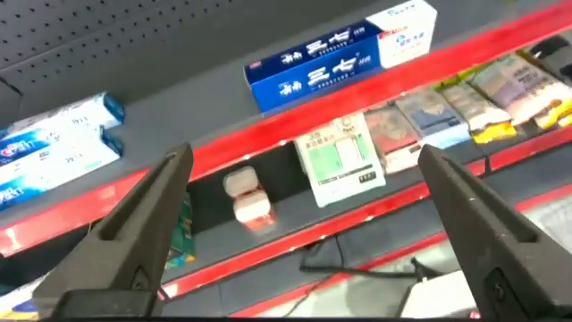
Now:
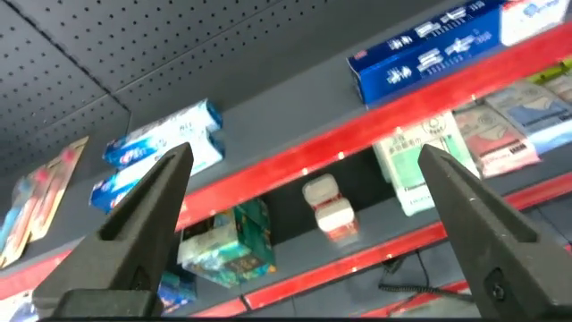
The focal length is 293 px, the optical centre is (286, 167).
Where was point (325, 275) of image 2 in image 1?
[242, 262]
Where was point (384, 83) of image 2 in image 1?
[277, 95]
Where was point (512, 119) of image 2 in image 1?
[413, 122]
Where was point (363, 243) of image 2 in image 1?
[281, 232]
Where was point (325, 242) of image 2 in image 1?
[244, 232]
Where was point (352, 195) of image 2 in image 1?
[269, 187]
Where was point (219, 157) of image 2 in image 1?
[116, 156]
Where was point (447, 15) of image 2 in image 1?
[335, 37]
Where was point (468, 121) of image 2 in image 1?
[379, 120]
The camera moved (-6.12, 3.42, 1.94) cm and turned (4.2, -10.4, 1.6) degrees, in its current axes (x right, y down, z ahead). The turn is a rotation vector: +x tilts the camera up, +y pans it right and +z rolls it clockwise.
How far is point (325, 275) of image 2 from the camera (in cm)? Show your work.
In image 1: (242, 262)
Lens distortion: small
Without the rotation = (242, 262) rotated by (-4.2, 10.4, -1.6) degrees = (298, 286)
Shift in x = 298 - 325 = -27 px
Pixels from centre = 298 - 286 = 12 px
Depth = (focal length * move right - pixels from centre * move ahead) / shift = (293 * (-6.12) - 12 * 1.94) / (-27) = (-1793.16 - 23.28) / (-27) = -1816.44 / (-27) = 67.3 cm
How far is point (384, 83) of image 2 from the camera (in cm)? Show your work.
In image 1: (277, 95)
Lens distortion: small
Without the rotation = (277, 95) rotated by (-4.2, 10.4, -1.6) degrees = (329, 116)
Shift in x = 329 - 384 = -55 px
Pixels from centre = 329 - 286 = 43 px
Depth = (focal length * move right - pixels from centre * move ahead) / shift = (293 * (-6.12) - 43 * 1.94) / (-55) = (-1793.16 - 83.42) / (-55) = -1876.58 / (-55) = 34.1 cm
